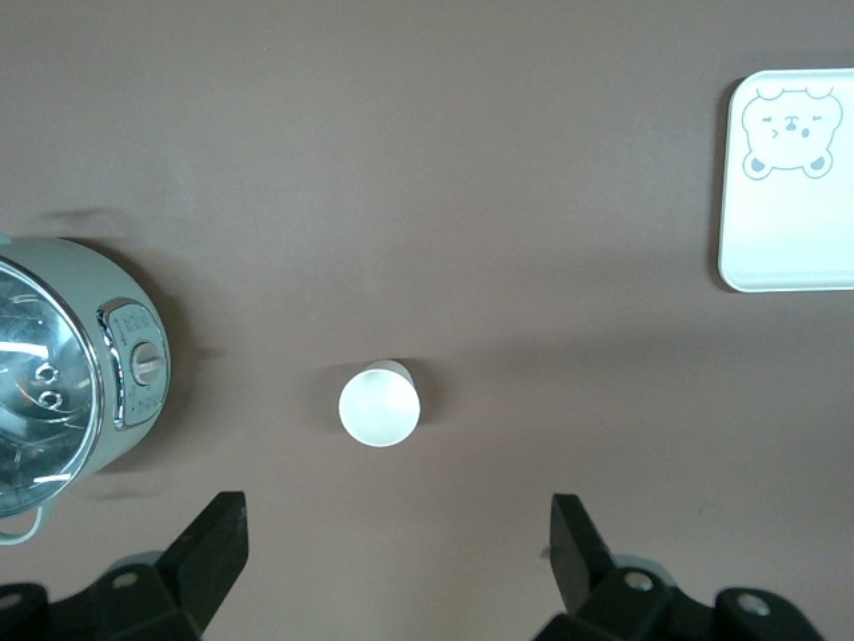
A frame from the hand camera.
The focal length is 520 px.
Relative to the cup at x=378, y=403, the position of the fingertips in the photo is lower.
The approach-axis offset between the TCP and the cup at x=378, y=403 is 0.325 meters.
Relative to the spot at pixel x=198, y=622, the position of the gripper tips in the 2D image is higher.
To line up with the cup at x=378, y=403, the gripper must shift left.
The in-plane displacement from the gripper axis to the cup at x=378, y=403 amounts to 0.041 meters to the left and 0.040 meters down.
